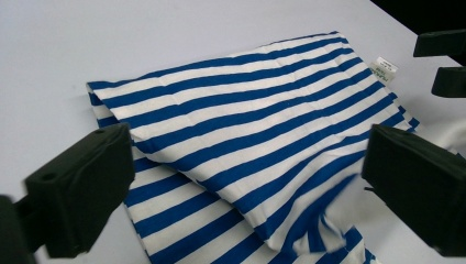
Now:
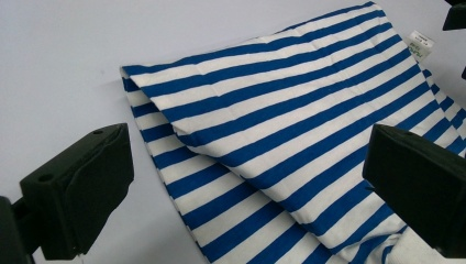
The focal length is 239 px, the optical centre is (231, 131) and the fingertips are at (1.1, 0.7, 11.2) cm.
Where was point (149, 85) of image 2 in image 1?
[110, 97]
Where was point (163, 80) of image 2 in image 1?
[123, 93]
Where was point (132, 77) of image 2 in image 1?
[95, 91]
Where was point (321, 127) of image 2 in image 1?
[274, 139]
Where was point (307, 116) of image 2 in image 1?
[262, 128]
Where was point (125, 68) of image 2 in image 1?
[90, 84]
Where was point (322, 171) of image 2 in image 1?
[271, 180]
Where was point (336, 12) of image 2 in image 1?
[302, 37]
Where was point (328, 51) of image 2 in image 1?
[291, 68]
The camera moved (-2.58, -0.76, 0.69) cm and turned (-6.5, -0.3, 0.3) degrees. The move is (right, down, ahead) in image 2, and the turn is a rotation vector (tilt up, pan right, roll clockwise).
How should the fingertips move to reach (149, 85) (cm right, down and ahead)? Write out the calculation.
Match in image 1: (110, 97)
Lens distortion: small
Corrected for the turn = (110, 97) rotated by (6.5, 0.3, -0.3) degrees = (109, 70)
Shift in x = 109 - 149 = -40 px
Pixels from centre = 109 - 231 = -122 px
Depth = (focal length · move right - pixels from centre · move ahead) / shift = (239 · (-2.58) - (-122) · 0.69) / (-40) = (-616.62 - (-84.18)) / (-40) = -532.44 / (-40) = 13.3 cm
Right of the camera = (x - centre x) · depth / focal length = (149 - 231) · 13.3 / 239 = -4.6 cm
Down from the camera = (y - centre y) · depth / focal length = (85 - 131) · 13.3 / 239 = -2.6 cm
From the fingertips = (right, down, depth) - fingertips = (-4.6, -2.6, 13.3) - (1.1, 0.7, 11.2) = (-5.7, -3.3, 2.1) cm
Would closing now pinch that exact spot? no
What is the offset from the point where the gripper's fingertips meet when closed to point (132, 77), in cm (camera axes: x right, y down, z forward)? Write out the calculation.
Match in image 1: (95, 91)
Lens distortion: small
Corrected for the turn = (95, 91) rotated by (6.5, 0.3, -0.3) degrees = (93, 63)
Shift in x = 93 - 132 = -39 px
Pixels from centre = 93 - 231 = -138 px
Depth = (focal length · move right - pixels from centre · move ahead) / shift = (239 · (-2.58) - (-138) · 0.69) / (-39) = (-616.62 - (-95.22)) / (-39) = -521.4 / (-39) = 13.4 cm
Right of the camera = (x - centre x) · depth / focal length = (132 - 231) · 13.4 / 239 = -5.6 cm
Down from the camera = (y - centre y) · depth / focal length = (77 - 131) · 13.4 / 239 = -3.0 cm
From the fingertips = (right, down, depth) - fingertips = (-5.6, -3.0, 13.4) - (1.1, 0.7, 11.2) = (-6.7, -3.7, 2.2) cm
Would closing now pinch that exact spot? no
